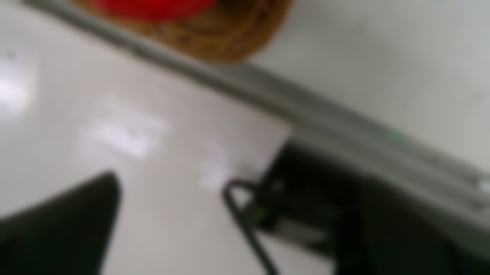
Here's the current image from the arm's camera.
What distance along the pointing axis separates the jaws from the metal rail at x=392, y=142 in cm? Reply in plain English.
11.0 centimeters in the pointing direction.
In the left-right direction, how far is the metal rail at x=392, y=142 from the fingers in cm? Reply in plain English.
10.8 centimeters right, roughly.
